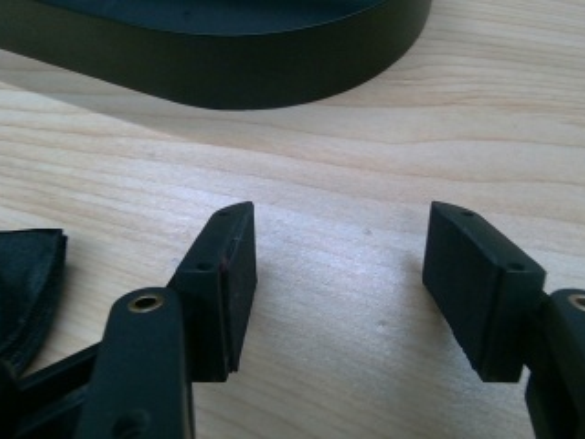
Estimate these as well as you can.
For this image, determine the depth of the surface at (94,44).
~13.3 cm.
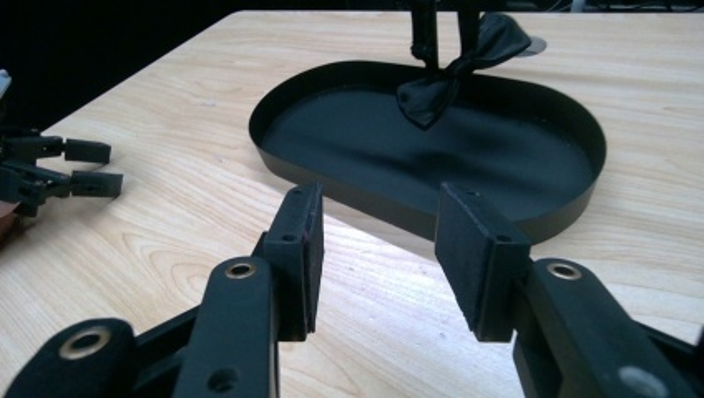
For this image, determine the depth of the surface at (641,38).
~34.9 cm.
